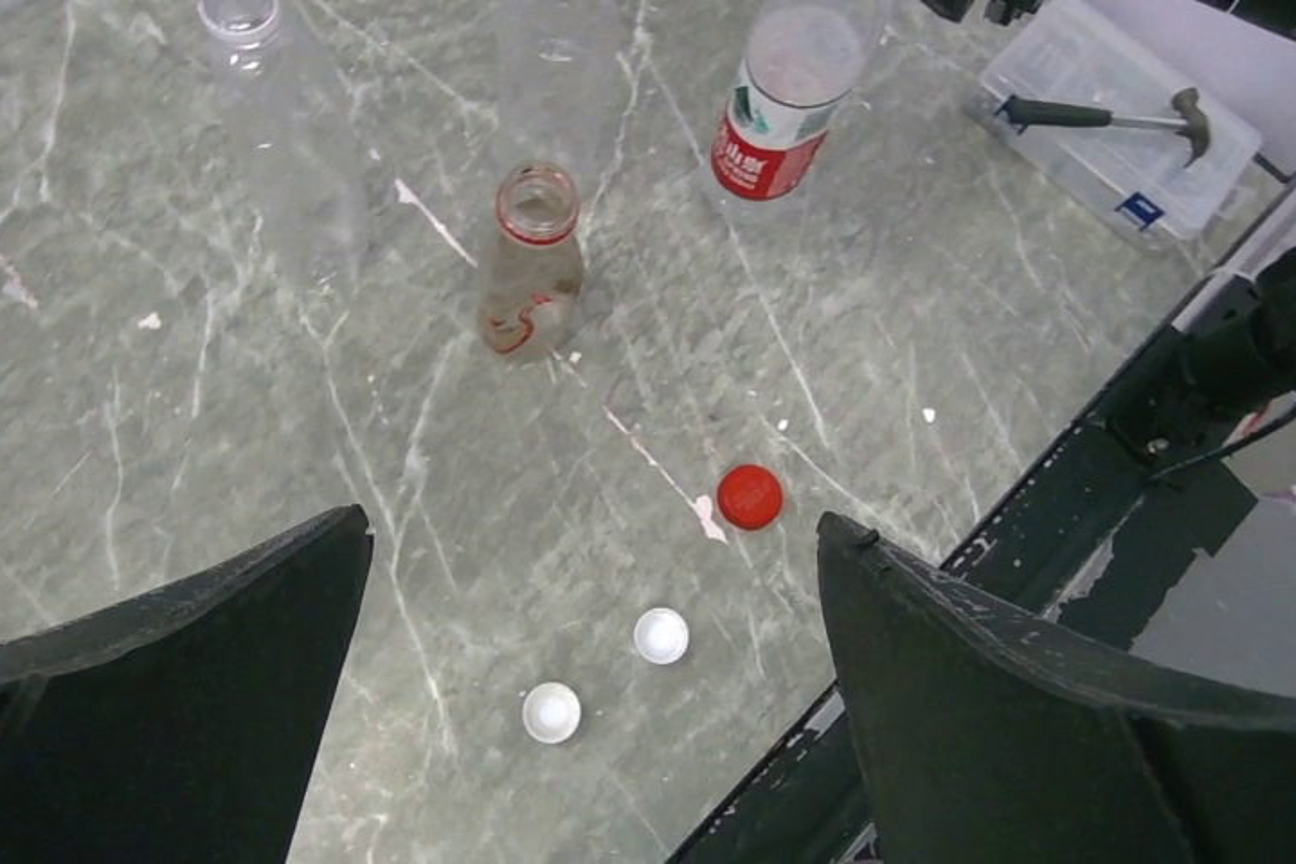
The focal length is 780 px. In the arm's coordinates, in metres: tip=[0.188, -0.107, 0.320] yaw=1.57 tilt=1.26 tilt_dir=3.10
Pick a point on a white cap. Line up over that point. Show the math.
White cap: pixel (553, 710)
Going straight down, the gripper lands at: (529, 665)
Gap right in the picture ≈ 0.014 m
Gap up in the picture ≈ -0.024 m
Picture right, in the arm's axes = (cos(yaw), sin(yaw)) = (cos(1.57), sin(1.57)) = (0.001, 1.000)
Picture up, in the arm's axes = (-sin(yaw), cos(yaw)) = (-1.000, 0.001)
Move = gap right × picture right + gap up × picture up = 0.014 × (0.001, 1.000) + (-0.024) × (-1.000, 0.001) = (0.024, 0.014) m
New position = tip + move = (0.188, -0.107) + (0.024, 0.014) = (0.212, -0.093) m
Length of the move = √(0.024² + 0.014²) = 0.028 m
Lined up already (within 0.02 m)? 0.028 ≥ 0.02, so no
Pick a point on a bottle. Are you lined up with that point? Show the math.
Bottle: pixel (531, 252)
Going straight down, the gripper lands at: (529, 665)
Gap right in the picture ≈ -0.014 m
Gap up in the picture ≈ 0.189 m
Picture right, in the arm's axes = (cos(yaw), sin(yaw)) = (cos(1.57), sin(1.57)) = (0.001, 1.000)
Picture up, in the arm's axes = (-sin(yaw), cos(yaw)) = (-1.000, 0.001)
Move = gap right × picture right + gap up × picture up = -0.014 × (0.001, 1.000) + 0.189 × (-1.000, 0.001) = (-0.189, -0.014) m
New position = tip + move = (0.188, -0.107) + (-0.189, -0.014) = (-0.001, -0.121) m
Length of the move = √((-0.189)² + (-0.014)²) = 0.190 m
Lined up (within 0.02 m)? 0.190 ≥ 0.02, so no
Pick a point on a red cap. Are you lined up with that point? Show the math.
Red cap: pixel (749, 494)
Going straight down, the gripper lands at: (529, 665)
Gap right in the picture ≈ 0.129 m
Gap up in the picture ≈ 0.104 m
Picture right, in the arm's axes = (cos(yaw), sin(yaw)) = (cos(1.57), sin(1.57)) = (0.001, 1.000)
Picture up, in the arm's axes = (-sin(yaw), cos(yaw)) = (-1.000, 0.001)
Move = gap right × picture right + gap up × picture up = 0.129 × (0.001, 1.000) + 0.104 × (-1.000, 0.001) = (-0.104, 0.129) m
New position = tip + move = (0.188, -0.107) + (-0.104, 0.129) = (0.084, 0.022) m
Length of the move = √((-0.104)² + 0.129²) = 0.166 m
Lined up (within 0.02 m)? 0.166 ≥ 0.02, so no
